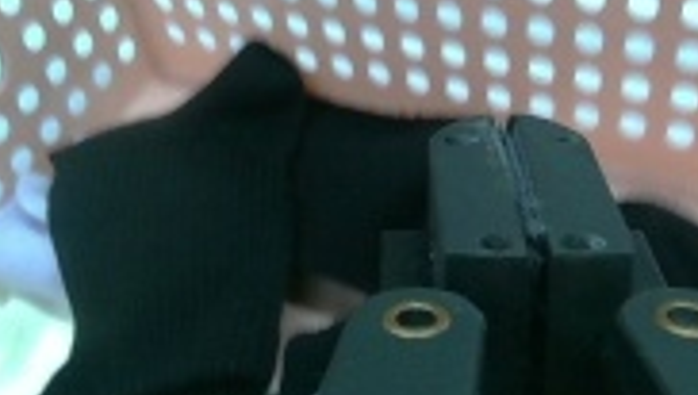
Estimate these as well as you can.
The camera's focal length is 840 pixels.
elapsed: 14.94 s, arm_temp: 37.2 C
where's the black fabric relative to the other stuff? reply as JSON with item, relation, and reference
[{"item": "black ribbed fabric", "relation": "in", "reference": "pink perforated basket"}, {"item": "black ribbed fabric", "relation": "next to", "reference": "gripper jaws"}]
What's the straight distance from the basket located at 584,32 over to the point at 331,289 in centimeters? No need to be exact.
11
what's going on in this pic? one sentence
A dark gripper is reaching into a pink basket with holes in its sides, where black, sock-like fabric is lying.
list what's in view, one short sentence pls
Black ribbed fabric items, a pinkish basket with round holes, something pale lilac at the left edge, and the dark gripper jaws.
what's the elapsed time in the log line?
14.94 s
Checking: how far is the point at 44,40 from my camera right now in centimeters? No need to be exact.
30
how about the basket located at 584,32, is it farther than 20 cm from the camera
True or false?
True
